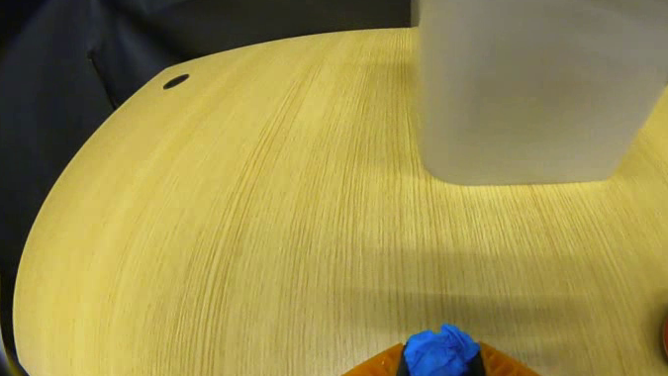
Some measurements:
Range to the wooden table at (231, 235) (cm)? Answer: 21.2
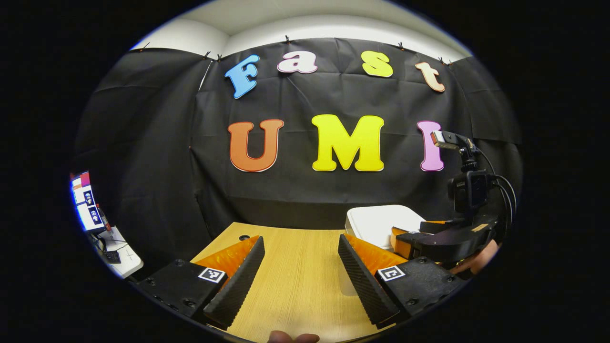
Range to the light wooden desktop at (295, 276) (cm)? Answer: 37.1
